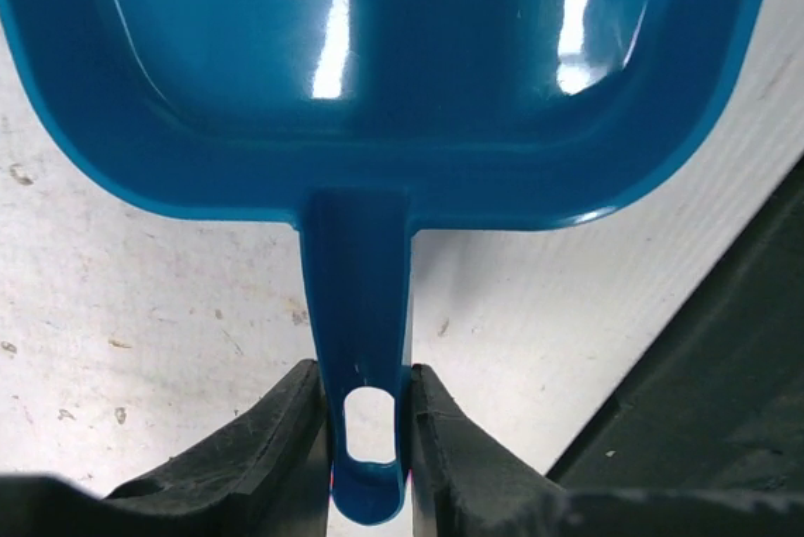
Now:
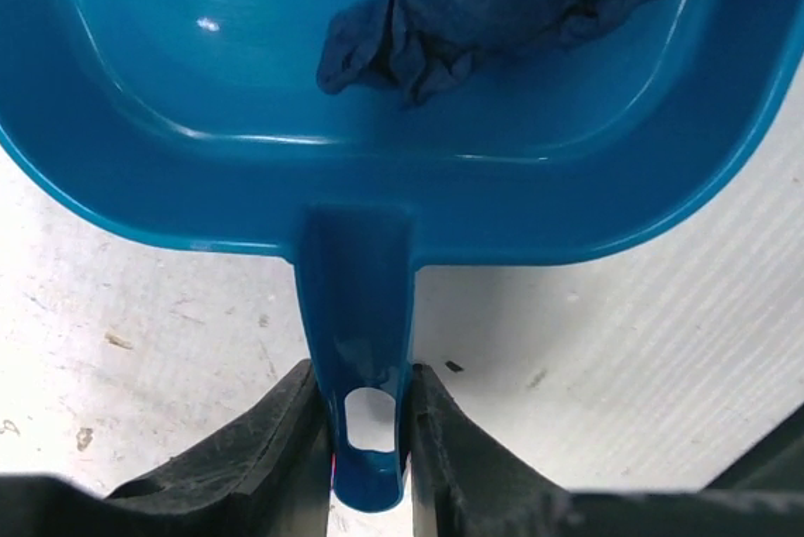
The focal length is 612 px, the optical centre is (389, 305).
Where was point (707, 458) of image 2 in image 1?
[605, 370]
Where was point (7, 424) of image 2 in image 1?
[63, 412]
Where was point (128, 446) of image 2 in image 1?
[154, 416]
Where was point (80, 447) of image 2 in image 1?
[120, 421]
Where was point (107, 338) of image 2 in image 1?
[111, 343]
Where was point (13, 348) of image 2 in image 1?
[47, 359]
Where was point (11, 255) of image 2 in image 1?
[22, 294]
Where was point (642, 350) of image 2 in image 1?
[522, 294]
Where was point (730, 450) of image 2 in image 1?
[624, 360]
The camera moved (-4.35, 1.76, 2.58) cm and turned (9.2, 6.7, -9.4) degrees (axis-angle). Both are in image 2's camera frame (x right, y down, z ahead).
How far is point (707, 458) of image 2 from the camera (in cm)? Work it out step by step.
Same point in image 1: (605, 370)
Lens distortion: small
Corrected for the turn = (605, 370) rotated by (-9.2, -6.7, 9.4) degrees = (512, 497)
Parallax in x = 512 - 707 = -195 px
Pixels from centre = 512 - 389 = 123 px
Depth = (focal length * move right - pixels from centre * move ahead) / parallax = (612 * (-4.35) - 123 * 2.58) / (-195) = (-2662.2 - 317.34) / (-195) = -2979.54 / (-195) = 15.3 cm
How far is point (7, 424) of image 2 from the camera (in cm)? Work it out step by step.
Same point in image 1: (63, 412)
Lens distortion: small
Corrected for the turn = (63, 412) rotated by (-9.2, -6.7, 9.4) degrees = (-74, 461)
Parallax in x = -74 - 7 = -81 px
Pixels from centre = -74 - 389 = -463 px
Depth = (focal length * move right - pixels from centre * move ahead) / parallax = (612 * (-4.35) - (-463) * 2.58) / (-81) = (-2662.2 - (-1194.54)) / (-81) = -1467.66 / (-81) = 18.1 cm
